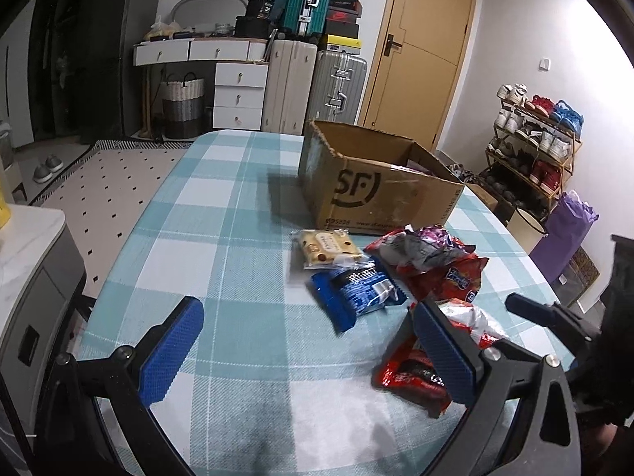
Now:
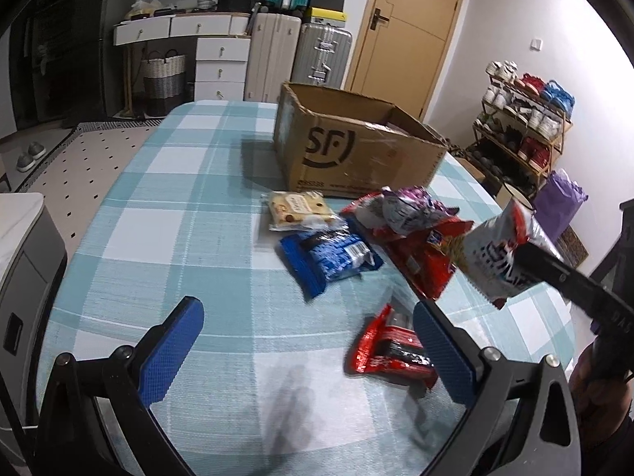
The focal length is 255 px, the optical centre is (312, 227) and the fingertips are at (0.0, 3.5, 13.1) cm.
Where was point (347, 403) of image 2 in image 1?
[372, 424]
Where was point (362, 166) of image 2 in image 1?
[385, 205]
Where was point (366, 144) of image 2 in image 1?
[391, 185]
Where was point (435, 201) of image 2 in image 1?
[453, 238]
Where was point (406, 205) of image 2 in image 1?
[427, 244]
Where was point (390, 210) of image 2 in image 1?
[412, 249]
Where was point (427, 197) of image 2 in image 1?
[447, 236]
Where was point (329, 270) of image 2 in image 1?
[359, 306]
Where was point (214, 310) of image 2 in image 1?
[251, 342]
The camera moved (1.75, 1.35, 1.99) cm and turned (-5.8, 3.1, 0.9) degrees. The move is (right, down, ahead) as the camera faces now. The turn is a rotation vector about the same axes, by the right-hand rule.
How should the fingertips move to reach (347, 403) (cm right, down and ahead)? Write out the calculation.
Same point in image 1: (372, 424)
Lens distortion: too large to triangulate
Depth by eye ≈ 15.8 cm
Right of the camera ≈ 2.7 cm
Down from the camera ≈ 13.4 cm
Offset = (right, down, depth) − fingertips = (2.7, 13.4, 15.8) − (0.0, 3.5, 13.1) = (2.7, 9.9, 2.7) cm
Between the fingers? no
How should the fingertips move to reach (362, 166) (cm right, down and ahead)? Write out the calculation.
Same point in image 1: (385, 205)
Lens distortion: too large to triangulate
Depth by eye ≈ 32.5 cm
Right of the camera ≈ 6.5 cm
Down from the camera ≈ -8.0 cm
Offset = (right, down, depth) − fingertips = (6.5, -8.0, 32.5) − (0.0, 3.5, 13.1) = (6.5, -11.5, 19.4) cm
Between the fingers? no
